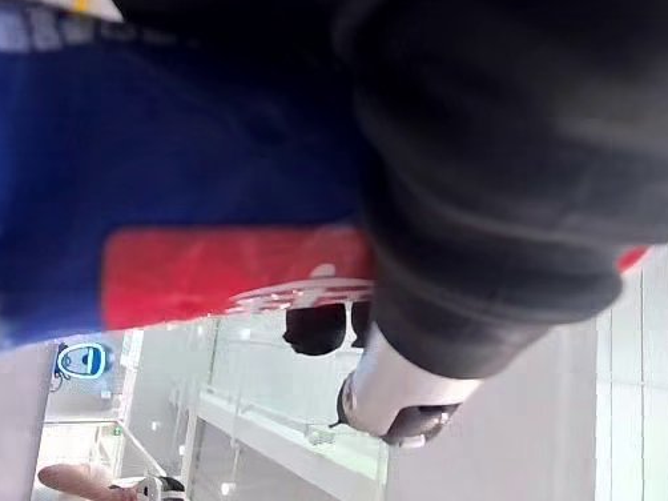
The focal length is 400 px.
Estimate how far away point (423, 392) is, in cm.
12.3
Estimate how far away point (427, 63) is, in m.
0.064
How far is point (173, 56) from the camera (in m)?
0.080
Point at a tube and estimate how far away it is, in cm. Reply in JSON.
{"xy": [132, 213], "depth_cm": 8.4}
